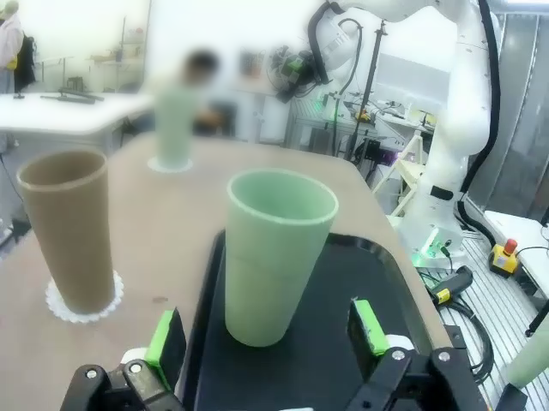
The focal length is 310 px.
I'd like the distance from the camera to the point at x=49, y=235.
0.21 metres
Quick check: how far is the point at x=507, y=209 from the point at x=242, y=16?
3.46 metres
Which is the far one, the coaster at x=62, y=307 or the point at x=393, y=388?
the coaster at x=62, y=307
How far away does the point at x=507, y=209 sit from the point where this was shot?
2.69 metres
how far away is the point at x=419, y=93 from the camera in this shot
1.97 metres
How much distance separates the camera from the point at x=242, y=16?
2.71 metres
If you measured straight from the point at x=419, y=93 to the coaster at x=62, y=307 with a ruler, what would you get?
2.33 metres
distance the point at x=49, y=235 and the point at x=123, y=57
3.89 metres
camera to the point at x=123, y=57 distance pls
3.20 metres
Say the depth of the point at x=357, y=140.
2.27 metres
